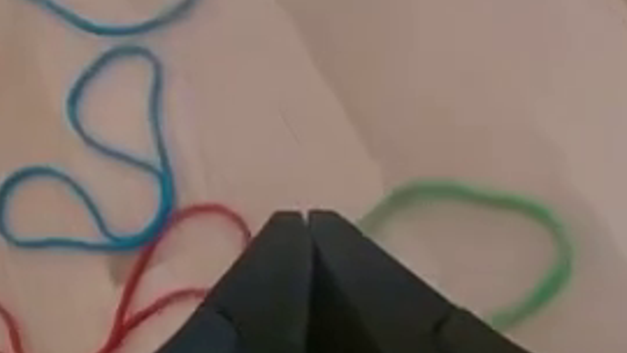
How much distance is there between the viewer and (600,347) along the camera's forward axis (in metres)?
0.209

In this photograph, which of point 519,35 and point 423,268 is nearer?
point 423,268

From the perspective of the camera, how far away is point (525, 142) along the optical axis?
0.234 m

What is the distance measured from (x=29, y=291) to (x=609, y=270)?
18.1 cm

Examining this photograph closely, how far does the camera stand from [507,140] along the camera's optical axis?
0.236 metres

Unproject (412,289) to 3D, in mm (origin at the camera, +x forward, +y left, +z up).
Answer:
(82, -10, -12)

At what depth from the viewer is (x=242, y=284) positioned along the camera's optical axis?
3.15 inches

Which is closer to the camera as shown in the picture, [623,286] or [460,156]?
[623,286]

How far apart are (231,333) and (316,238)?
28 mm

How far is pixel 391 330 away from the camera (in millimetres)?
72

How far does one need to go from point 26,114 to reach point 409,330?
0.801 feet

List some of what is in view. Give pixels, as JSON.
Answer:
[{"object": "rubber bands", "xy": [161, 200]}]

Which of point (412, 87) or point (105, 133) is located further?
point (105, 133)

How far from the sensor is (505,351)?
7.0 cm

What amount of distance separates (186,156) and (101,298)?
0.055m

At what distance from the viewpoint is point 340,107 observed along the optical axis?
0.252m

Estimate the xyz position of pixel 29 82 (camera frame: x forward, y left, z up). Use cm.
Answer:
(28.7, 11.3, 3.7)

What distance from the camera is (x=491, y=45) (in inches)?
9.80
